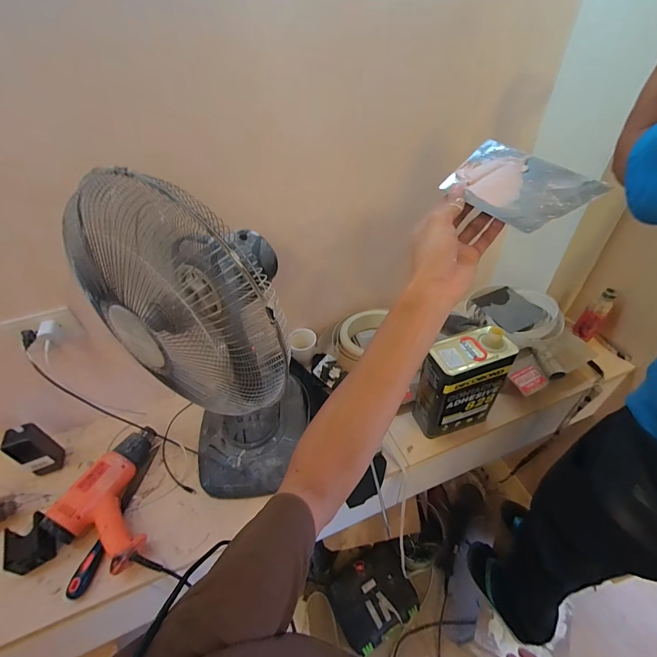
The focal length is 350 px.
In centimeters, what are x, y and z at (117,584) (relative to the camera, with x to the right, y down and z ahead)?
(-38.8, 47.0, 63.4)

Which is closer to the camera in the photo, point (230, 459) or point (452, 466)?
point (230, 459)

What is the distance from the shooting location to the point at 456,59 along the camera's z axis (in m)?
0.708

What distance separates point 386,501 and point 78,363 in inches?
31.82

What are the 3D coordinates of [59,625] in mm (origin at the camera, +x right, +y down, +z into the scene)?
(-467, 516, 600)

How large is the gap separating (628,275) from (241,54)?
1036 millimetres

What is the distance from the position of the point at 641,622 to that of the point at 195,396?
1707 millimetres

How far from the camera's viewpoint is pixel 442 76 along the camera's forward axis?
2.377ft

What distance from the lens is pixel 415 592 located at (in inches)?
47.46

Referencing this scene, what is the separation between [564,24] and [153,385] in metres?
1.195

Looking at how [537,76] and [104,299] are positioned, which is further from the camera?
[537,76]

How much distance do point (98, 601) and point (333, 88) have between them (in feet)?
3.487

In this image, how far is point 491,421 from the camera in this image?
2.797ft

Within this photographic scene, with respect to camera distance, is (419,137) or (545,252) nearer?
(419,137)

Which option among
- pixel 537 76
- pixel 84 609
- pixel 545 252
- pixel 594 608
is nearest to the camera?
pixel 84 609

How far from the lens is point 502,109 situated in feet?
2.527

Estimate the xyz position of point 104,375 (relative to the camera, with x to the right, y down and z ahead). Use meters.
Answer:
(-0.526, 0.111, 0.811)

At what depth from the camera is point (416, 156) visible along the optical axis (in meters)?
0.809

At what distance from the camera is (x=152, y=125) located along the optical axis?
1.684ft

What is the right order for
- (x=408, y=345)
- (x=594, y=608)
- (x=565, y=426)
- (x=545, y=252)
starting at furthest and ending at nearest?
(x=594, y=608)
(x=565, y=426)
(x=545, y=252)
(x=408, y=345)

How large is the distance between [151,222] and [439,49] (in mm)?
655

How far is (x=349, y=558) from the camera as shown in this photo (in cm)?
134.6

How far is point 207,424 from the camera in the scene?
2.684ft
